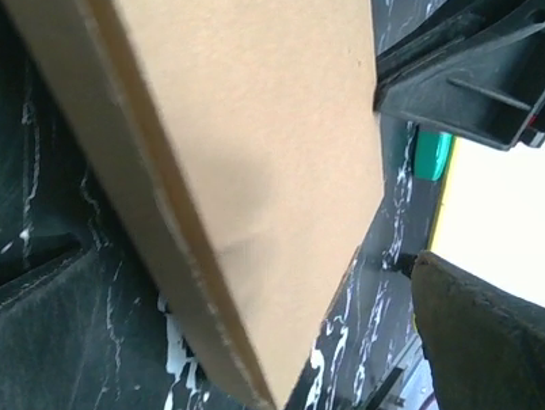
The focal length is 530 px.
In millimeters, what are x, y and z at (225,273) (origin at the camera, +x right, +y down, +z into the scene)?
(-13, 19, 148)

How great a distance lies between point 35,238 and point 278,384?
0.109 meters

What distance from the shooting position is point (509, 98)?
10.23 inches

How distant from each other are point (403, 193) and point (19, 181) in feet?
1.186

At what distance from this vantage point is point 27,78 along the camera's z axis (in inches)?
4.75

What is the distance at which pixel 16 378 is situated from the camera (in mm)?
99

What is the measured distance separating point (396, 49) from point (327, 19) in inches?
3.49

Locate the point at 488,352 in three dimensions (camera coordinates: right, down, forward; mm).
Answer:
(40, 27, 99)

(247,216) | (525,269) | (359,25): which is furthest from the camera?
(525,269)

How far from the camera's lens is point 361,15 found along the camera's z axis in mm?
207

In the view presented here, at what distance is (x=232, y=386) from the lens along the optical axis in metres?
0.196

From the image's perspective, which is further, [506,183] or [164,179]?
[506,183]

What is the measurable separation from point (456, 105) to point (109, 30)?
20.2 centimetres

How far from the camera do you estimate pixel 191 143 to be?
12.3 centimetres

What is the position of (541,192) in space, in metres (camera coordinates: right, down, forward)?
(0.264, -0.013, 0.527)

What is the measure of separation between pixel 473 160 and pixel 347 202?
28.8 cm

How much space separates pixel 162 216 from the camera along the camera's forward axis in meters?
0.131

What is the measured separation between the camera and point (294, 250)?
0.192 metres

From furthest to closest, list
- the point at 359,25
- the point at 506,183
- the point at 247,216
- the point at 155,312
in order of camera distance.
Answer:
1. the point at 506,183
2. the point at 359,25
3. the point at 155,312
4. the point at 247,216

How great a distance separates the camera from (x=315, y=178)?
0.195 m

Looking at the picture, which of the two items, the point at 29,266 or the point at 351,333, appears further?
the point at 351,333

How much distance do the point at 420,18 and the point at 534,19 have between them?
0.158 m

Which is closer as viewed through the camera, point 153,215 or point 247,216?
point 153,215
